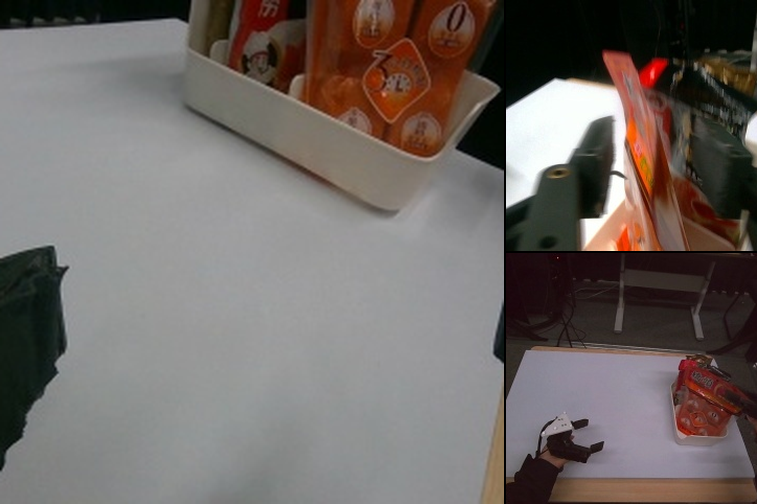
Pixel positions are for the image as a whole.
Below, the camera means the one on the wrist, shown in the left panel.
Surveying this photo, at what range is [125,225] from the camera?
255mm

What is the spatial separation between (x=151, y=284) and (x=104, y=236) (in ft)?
0.140

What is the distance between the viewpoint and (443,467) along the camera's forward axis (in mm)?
192

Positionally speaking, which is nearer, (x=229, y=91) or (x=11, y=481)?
(x=11, y=481)

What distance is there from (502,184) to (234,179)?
30.7 cm

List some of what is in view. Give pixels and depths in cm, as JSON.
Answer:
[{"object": "orange snack packets", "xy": [397, 57], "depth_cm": 31.6}, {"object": "white bin", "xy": [339, 143], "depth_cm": 33.0}]

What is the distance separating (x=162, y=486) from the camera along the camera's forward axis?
0.154m

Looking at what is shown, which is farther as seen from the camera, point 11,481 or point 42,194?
point 42,194

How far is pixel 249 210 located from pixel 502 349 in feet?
0.744

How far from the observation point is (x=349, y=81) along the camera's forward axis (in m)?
0.328

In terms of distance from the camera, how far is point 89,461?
0.153 metres

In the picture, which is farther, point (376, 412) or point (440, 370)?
point (440, 370)

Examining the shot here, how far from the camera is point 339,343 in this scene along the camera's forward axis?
0.231 m

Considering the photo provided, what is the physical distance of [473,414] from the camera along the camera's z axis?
21.9 cm

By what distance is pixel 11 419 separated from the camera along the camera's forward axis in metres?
0.069

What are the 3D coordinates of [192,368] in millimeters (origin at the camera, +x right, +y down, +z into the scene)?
(-26, 50, 194)

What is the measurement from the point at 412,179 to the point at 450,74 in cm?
7.5

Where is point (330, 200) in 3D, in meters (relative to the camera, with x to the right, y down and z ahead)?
(0.058, -0.038, 0.343)
